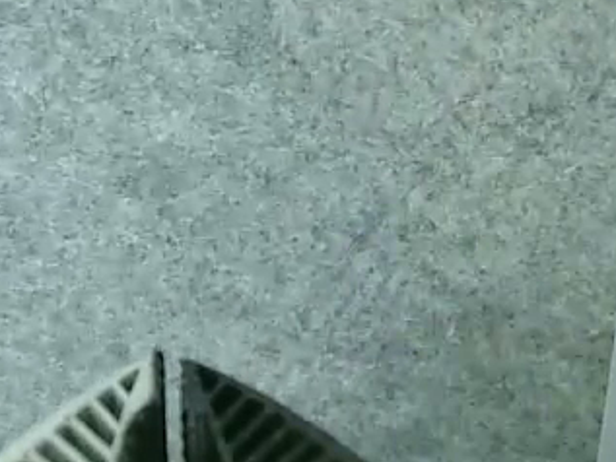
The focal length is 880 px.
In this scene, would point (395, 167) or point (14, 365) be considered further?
point (395, 167)

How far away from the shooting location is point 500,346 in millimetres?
262

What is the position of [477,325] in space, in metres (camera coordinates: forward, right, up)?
(0.263, 0.049, -0.028)

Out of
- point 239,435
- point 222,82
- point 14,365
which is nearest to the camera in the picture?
point 239,435

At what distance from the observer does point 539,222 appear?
0.27m

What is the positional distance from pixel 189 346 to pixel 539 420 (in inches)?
4.05

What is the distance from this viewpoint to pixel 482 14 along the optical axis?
11.07 inches

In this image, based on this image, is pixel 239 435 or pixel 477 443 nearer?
pixel 239 435

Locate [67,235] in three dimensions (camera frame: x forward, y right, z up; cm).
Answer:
(25.4, -7.1, -0.1)

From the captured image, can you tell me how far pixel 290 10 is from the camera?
0.27 meters

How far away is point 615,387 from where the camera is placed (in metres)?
0.26

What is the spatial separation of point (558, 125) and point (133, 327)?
0.14 m

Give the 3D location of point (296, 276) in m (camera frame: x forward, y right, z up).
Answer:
(0.259, -0.003, -0.013)

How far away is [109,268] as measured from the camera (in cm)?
25.3

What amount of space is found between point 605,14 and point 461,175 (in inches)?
2.80

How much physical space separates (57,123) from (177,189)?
1.64 inches

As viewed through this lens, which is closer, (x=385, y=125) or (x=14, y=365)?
(x=14, y=365)

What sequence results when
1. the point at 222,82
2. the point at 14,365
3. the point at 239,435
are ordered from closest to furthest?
1. the point at 239,435
2. the point at 14,365
3. the point at 222,82

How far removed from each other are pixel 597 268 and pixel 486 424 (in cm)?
5.8

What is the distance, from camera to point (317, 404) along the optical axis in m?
0.25

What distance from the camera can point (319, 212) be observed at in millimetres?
263

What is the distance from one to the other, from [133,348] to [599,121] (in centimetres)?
15.8

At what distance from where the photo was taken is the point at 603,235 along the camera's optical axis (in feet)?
0.89
